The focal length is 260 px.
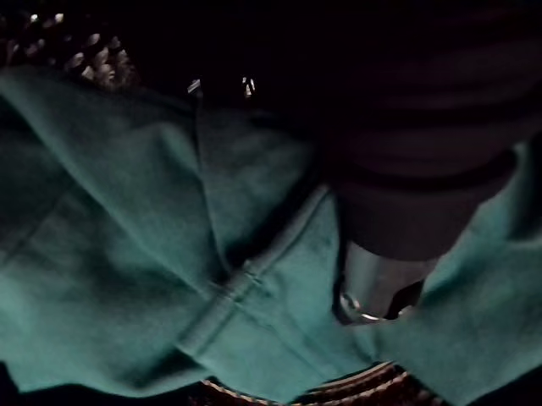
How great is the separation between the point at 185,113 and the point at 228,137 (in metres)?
0.015

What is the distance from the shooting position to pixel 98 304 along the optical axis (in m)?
0.084

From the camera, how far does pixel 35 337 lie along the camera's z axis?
82 mm

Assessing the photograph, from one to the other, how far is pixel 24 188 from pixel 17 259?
0.022 m

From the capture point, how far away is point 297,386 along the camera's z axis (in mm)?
114

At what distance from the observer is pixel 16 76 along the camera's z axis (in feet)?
0.246

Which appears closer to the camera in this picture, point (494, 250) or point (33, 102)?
point (33, 102)

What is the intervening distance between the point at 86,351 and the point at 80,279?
0.082 ft

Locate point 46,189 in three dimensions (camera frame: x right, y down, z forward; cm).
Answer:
(-7.3, -0.7, 8.1)

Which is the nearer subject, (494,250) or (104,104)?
(104,104)

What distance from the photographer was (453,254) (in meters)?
0.106

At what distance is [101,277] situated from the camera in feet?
0.275

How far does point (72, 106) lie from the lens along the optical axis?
7.8 cm

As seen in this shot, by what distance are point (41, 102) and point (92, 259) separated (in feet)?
0.163

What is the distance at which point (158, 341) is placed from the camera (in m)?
0.089

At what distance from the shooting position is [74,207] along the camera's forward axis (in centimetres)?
8.4

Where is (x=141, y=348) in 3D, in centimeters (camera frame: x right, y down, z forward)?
(-4.6, 4.8, 8.8)

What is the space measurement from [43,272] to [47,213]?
1.9 centimetres

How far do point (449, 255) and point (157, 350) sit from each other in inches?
4.61

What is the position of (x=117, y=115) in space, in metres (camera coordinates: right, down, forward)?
(-0.050, -0.030, 0.080)
